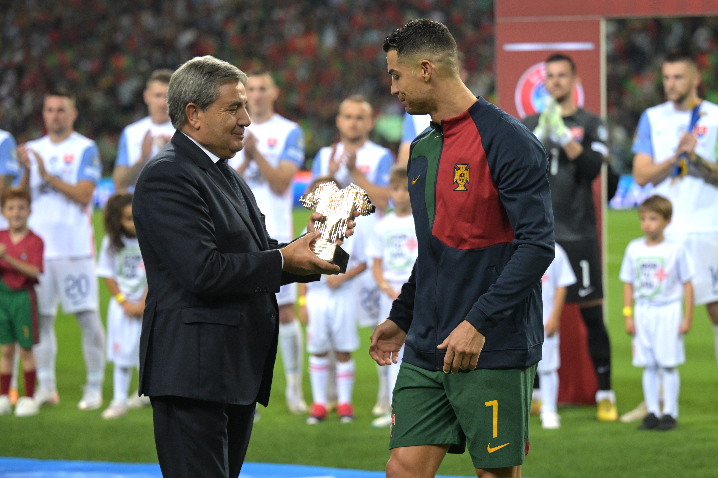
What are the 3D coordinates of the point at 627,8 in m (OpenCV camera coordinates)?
(1.81, -1.56, 11.89)

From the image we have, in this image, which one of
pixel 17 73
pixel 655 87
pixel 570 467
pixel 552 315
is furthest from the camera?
pixel 17 73

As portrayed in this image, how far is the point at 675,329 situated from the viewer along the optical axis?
11.3 meters

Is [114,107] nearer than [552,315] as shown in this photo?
No

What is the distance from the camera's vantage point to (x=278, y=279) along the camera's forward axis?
590cm

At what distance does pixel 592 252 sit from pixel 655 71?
31.1 m

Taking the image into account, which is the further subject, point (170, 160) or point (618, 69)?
point (618, 69)

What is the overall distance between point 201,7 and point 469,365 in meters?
50.7

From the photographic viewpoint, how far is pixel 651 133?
12.2 metres

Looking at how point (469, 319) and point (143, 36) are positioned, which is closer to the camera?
point (469, 319)

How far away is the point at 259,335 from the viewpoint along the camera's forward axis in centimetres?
607

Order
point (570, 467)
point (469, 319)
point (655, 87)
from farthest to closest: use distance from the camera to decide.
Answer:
1. point (655, 87)
2. point (570, 467)
3. point (469, 319)

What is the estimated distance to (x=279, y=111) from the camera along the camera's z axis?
48039mm

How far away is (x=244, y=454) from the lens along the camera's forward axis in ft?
21.0

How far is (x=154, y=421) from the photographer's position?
5.84 meters

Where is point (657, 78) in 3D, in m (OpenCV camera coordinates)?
(7.09, -3.83, 41.95)

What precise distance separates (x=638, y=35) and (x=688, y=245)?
33.2 metres

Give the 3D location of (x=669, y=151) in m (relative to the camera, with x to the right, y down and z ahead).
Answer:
(2.12, -0.60, 12.09)

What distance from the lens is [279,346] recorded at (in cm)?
1838

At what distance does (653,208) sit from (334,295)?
2324 millimetres

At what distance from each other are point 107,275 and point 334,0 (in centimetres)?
4287

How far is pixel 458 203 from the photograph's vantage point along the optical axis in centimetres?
580

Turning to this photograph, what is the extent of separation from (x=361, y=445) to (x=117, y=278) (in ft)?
9.03
